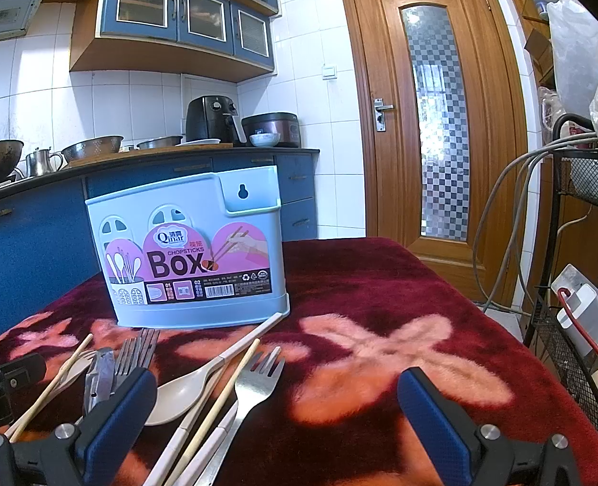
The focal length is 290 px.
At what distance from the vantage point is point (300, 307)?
289mm

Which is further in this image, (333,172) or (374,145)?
(333,172)

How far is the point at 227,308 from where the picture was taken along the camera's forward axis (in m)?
0.261

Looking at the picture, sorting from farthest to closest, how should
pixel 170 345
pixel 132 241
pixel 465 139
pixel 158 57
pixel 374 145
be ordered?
pixel 374 145 → pixel 465 139 → pixel 158 57 → pixel 132 241 → pixel 170 345

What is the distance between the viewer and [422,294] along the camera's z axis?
0.984ft

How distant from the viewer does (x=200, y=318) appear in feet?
0.851

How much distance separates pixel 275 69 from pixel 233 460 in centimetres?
189.4

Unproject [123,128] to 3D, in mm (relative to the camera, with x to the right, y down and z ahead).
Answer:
(-785, -563, 1103)

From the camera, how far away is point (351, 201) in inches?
63.23

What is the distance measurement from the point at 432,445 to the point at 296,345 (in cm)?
15.4

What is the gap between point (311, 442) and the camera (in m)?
0.121

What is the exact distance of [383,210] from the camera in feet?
4.988

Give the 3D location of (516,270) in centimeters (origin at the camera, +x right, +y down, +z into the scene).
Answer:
(112.8, 9.1, 120.2)

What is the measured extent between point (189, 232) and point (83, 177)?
58.4 centimetres

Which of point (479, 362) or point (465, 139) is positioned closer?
point (479, 362)

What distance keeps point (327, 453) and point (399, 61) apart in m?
1.639

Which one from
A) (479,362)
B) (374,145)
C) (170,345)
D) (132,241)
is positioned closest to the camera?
(479,362)

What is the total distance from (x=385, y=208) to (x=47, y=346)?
152.2 centimetres

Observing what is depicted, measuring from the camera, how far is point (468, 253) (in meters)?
1.339

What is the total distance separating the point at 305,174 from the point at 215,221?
4.474 feet

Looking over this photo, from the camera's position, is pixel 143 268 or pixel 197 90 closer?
pixel 143 268

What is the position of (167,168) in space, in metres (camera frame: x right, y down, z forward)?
(-0.391, -0.238, 0.810)

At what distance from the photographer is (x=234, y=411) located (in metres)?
0.141
